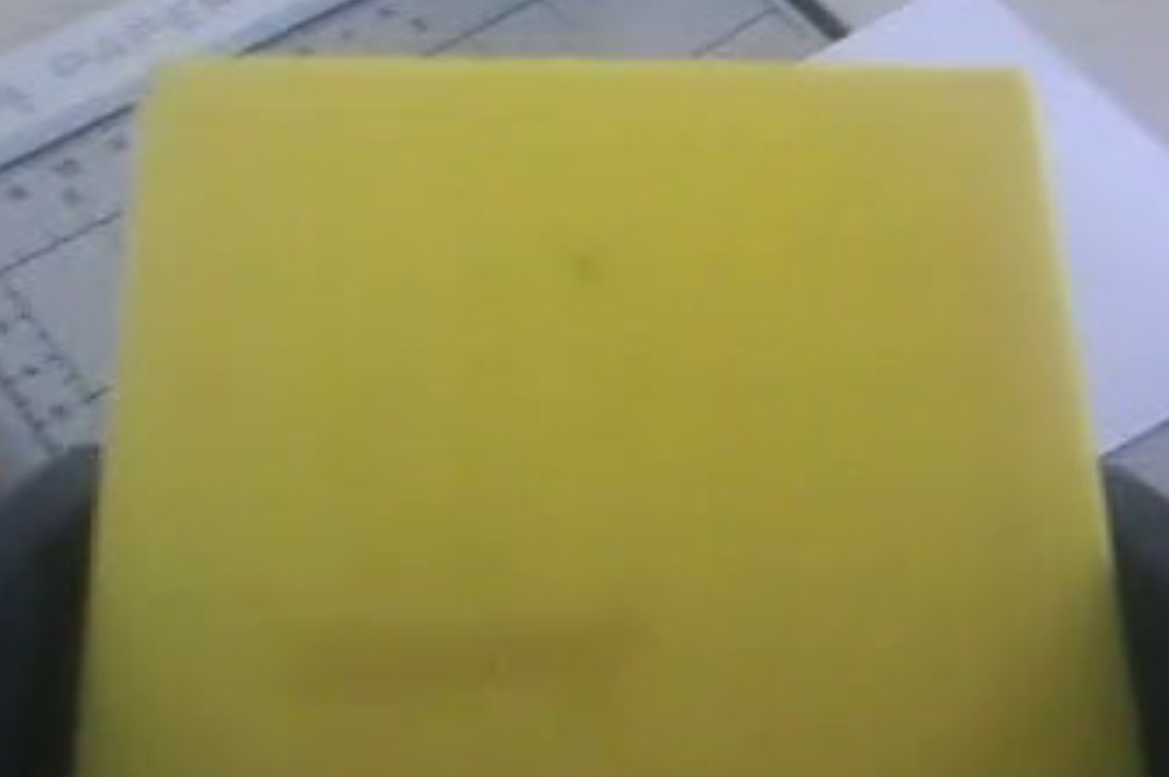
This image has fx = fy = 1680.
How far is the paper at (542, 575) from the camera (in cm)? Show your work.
Actual size ≈ 6.0 cm
Edge pixels: (96, 575), (1111, 575)
Size in pixels = 1111 - 96 = 1015 px
Depth = focal length * actual size / size in pixels = 1680 * 6.0 / 1015 = 9.9 cm
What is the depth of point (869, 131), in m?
0.11
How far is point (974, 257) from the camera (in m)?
0.11
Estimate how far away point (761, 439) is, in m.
0.10
